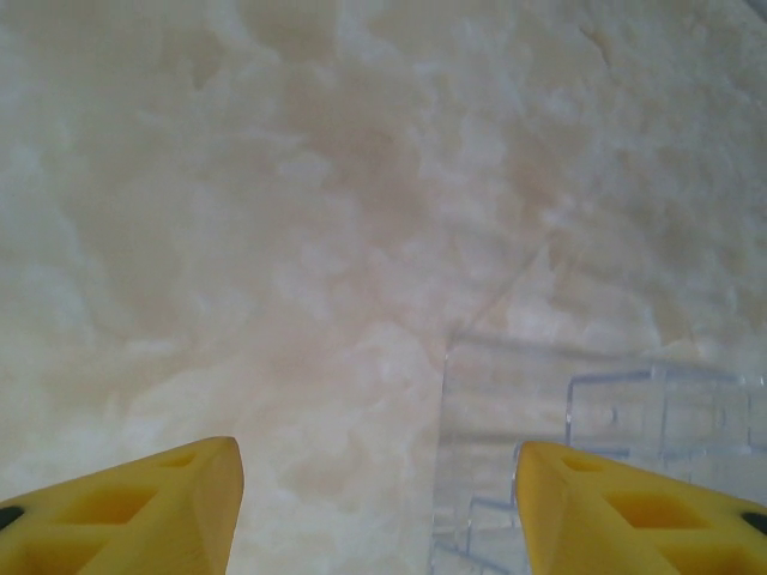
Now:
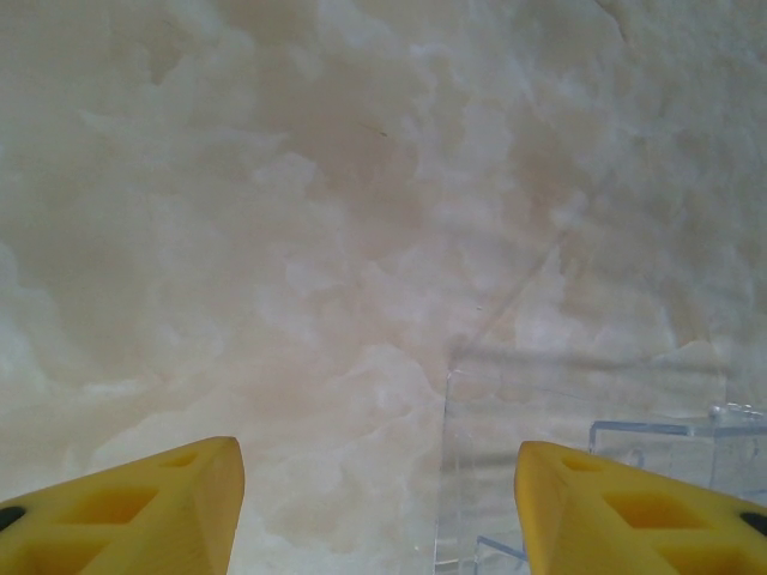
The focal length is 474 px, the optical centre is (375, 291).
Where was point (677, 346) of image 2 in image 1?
[662, 344]
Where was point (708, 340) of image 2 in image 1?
[693, 340]
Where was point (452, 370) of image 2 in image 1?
[450, 351]
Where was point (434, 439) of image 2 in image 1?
[433, 413]
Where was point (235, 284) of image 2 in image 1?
[258, 262]
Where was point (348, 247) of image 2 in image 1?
[357, 235]
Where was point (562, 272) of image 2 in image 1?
[552, 268]
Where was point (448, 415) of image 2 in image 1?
[446, 392]
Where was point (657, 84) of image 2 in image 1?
[638, 104]
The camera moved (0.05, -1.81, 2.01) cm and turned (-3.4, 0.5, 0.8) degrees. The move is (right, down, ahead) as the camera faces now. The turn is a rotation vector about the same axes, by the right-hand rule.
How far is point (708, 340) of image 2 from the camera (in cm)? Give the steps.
Same point in image 1: (693, 340)
Lens distortion: small
With the camera's turn undone = (693, 340) rotated by (3.4, -0.5, -0.8) degrees = (686, 307)
Disparity in y = 307 - 340 = -33 px
Pixels from centre = 307 - 291 = 16 px
Depth = (focal length * move down - pixels from centre * move ahead) / disparity = (474 * (-1.81) - 16 * 2.01) / (-33) = (-857.94 - 32.16) / (-33) = -890.1 / (-33) = 27.0 cm
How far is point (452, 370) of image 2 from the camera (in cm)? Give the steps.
Same point in image 1: (450, 351)
Lens distortion: small
With the camera's turn undone = (450, 351) rotated by (3.4, -0.5, -0.8) degrees = (446, 322)
Disparity in y = 322 - 370 = -48 px
Pixels from centre = 322 - 291 = 31 px
Depth = (focal length * move down - pixels from centre * move ahead) / disparity = (474 * (-1.81) - 31 * 2.01) / (-48) = (-857.94 - 62.31) / (-48) = -920.25 / (-48) = 19.2 cm
